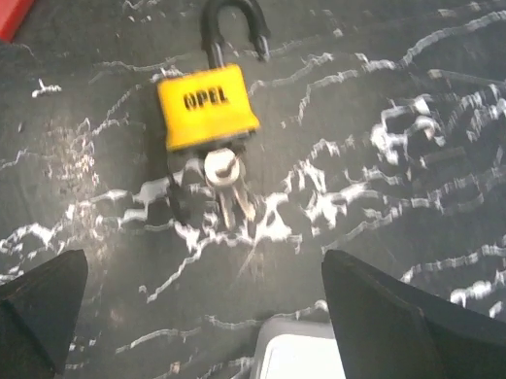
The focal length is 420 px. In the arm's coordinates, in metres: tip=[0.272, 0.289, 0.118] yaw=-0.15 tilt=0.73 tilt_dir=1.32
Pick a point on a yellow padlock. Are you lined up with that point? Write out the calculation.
Yellow padlock: at (210, 117)
Spot straight below the gripper: (189, 211)
Error right in the picture ≈ 0.009 m
Error up in the picture ≈ 0.053 m
Picture right, in the arm's axes = (cos(yaw), sin(yaw)) = (cos(-0.15), sin(-0.15)) = (0.989, -0.149)
Picture up, in the arm's axes = (-sin(yaw), cos(yaw)) = (0.149, 0.989)
Move = error right * picture right + error up * picture up = 0.009 * (0.989, -0.149) + 0.053 * (0.149, 0.989) = (0.017, 0.051) m
New position = tip + move = (0.272, 0.289) + (0.017, 0.051) = (0.289, 0.340) m
Distance to move = sqrt(0.017^2 + 0.051^2) = 0.054 m
Lined up (within 0.02 m)? 0.054 >= 0.02, so no
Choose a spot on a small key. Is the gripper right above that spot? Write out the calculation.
Small key: at (224, 168)
Spot straight below the gripper: (189, 211)
Error right in the picture ≈ 0.020 m
Error up in the picture ≈ 0.025 m
Picture right, in the arm's axes = (cos(yaw), sin(yaw)) = (cos(-0.15), sin(-0.15)) = (0.989, -0.149)
Picture up, in the arm's axes = (-sin(yaw), cos(yaw)) = (0.149, 0.989)
Move = error right * picture right + error up * picture up = 0.020 * (0.989, -0.149) + 0.025 * (0.149, 0.989) = (0.024, 0.022) m
New position = tip + move = (0.272, 0.289) + (0.024, 0.022) = (0.296, 0.311) m
Distance to move = sqrt(0.024^2 + 0.022^2) = 0.033 m
Lined up (within 0.02 m)? 0.033 >= 0.02, so no
